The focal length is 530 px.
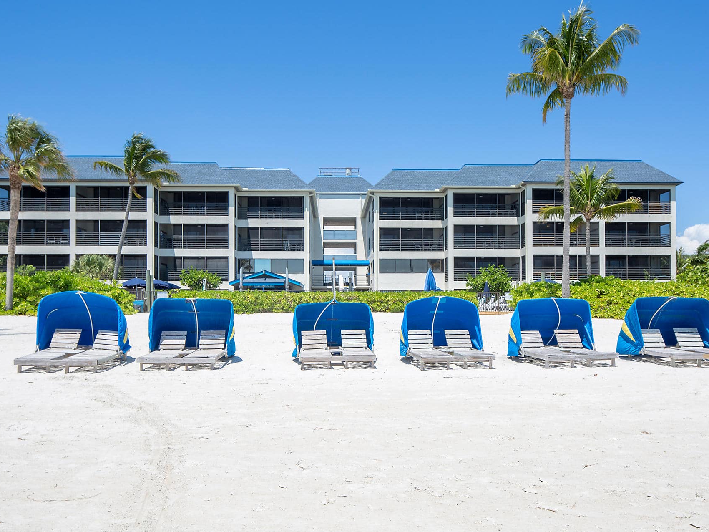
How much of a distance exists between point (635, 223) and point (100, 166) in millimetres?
43913

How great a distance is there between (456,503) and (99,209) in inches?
1766

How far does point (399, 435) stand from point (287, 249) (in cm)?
3954

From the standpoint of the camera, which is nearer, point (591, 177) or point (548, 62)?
point (548, 62)

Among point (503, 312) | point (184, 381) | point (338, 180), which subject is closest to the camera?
point (184, 381)

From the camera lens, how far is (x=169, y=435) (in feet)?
20.1

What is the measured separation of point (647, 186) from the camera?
143 feet

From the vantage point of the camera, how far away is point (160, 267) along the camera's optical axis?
43.8 meters

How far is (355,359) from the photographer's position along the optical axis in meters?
10.5

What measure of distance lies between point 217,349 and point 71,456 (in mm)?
6283

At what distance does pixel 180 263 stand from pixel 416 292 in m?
22.1

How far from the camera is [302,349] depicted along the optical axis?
11369mm

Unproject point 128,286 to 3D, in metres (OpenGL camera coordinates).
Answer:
(-13.58, -1.20, -31.50)

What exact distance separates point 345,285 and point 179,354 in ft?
128

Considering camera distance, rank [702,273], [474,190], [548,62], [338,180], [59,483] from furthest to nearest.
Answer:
[338,180]
[474,190]
[702,273]
[548,62]
[59,483]

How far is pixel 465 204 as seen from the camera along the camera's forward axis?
44553 mm

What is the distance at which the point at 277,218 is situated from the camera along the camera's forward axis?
45464mm

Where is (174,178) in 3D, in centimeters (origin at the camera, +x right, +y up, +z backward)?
(-1318, 640, -3846)

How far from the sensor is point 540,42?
76.9 ft

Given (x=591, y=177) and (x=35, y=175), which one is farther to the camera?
(x=591, y=177)

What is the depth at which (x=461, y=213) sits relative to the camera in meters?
44.2

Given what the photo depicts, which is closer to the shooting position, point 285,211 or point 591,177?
point 591,177

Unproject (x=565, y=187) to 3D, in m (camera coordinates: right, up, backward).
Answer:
(9.70, 3.58, -24.16)
